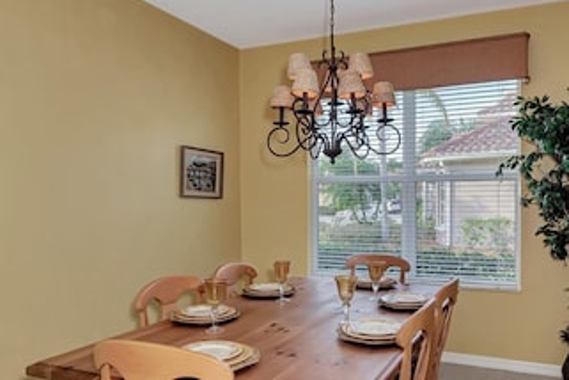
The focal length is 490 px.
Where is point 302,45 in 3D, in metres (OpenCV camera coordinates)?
(0.18, -1.30, 4.44)

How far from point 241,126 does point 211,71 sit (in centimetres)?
60

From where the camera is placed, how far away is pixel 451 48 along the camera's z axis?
3.73m

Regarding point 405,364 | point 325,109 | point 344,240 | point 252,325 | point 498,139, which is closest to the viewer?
point 405,364

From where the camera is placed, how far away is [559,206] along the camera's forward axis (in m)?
2.98

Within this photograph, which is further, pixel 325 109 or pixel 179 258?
pixel 179 258

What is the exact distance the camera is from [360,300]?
2604mm

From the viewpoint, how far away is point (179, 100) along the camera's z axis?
4098 mm

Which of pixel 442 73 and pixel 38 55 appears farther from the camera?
pixel 442 73

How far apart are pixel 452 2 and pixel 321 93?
168cm

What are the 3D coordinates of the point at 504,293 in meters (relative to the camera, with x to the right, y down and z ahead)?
(1.71, 0.80, 3.62)

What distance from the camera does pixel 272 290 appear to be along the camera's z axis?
281 centimetres

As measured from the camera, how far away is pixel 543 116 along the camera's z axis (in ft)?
9.90

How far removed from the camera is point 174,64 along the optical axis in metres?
4.05

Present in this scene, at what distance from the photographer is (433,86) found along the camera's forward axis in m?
3.81

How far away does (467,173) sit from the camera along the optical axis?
3794 mm

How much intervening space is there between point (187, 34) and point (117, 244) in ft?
5.89

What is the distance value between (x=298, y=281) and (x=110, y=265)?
4.26 feet

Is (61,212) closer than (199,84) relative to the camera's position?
Yes

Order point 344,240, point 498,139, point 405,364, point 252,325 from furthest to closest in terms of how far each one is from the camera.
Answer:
point 344,240 > point 498,139 > point 252,325 > point 405,364

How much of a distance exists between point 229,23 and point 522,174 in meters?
2.63

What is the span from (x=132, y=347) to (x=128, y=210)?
2293mm

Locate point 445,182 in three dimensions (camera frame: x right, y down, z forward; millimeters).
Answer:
(1335, -65, 3894)
